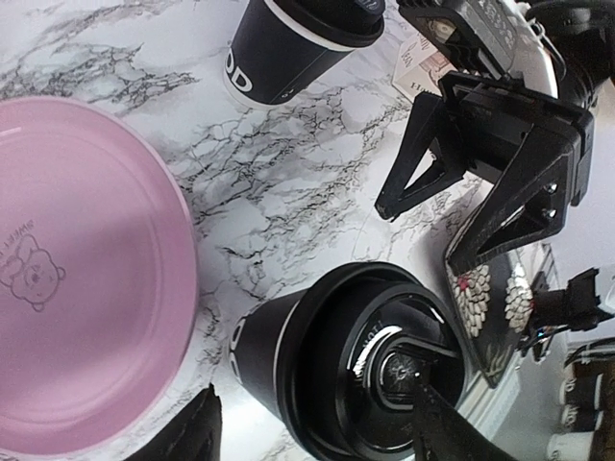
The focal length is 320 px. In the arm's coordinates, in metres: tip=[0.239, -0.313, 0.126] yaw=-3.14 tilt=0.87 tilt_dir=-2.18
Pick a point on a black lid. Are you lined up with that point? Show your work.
Black lid: pixel (349, 23)
Where the gripper would land if lowered straight down: (316, 405)
Offset right in the image ≈ 0.027 m
Offset up in the image ≈ 0.181 m
Image right, in the arm's axes = (cos(yaw), sin(yaw)) = (cos(-3.14), sin(-3.14)) = (-1.000, -0.002)
Image up, in the arm's axes = (-sin(yaw), cos(yaw)) = (0.002, -1.000)
Move = offset right × image right + offset up × image up = 0.027 × (-1.000, -0.002) + 0.181 × (0.002, -1.000) = (-0.027, -0.181) m
New position = tip + move = (0.239, -0.313) + (-0.027, -0.181) = (0.212, -0.494) m
Distance to move = √((-0.027)² + (-0.181)²) = 0.183 m
Lined up (within 0.02 m)? 0.183 ≥ 0.02, so no
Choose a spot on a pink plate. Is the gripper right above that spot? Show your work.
Pink plate: pixel (99, 254)
Where the gripper would land if lowered straight down: (316, 405)
Offset right in the image ≈ -0.074 m
Offset up in the image ≈ 0.060 m
Image right, in the arm's axes = (cos(yaw), sin(yaw)) = (cos(-3.14), sin(-3.14)) = (-1.000, -0.002)
Image up, in the arm's axes = (-sin(yaw), cos(yaw)) = (0.002, -1.000)
Move = offset right × image right + offset up × image up = -0.074 × (-1.000, -0.002) + 0.060 × (0.002, -1.000) = (0.074, -0.060) m
New position = tip + move = (0.239, -0.313) + (0.074, -0.060) = (0.313, -0.373) m
Distance to move = √(0.074² + (-0.060)²) = 0.095 m
Lined up (within 0.02 m)? 0.095 ≥ 0.02, so no
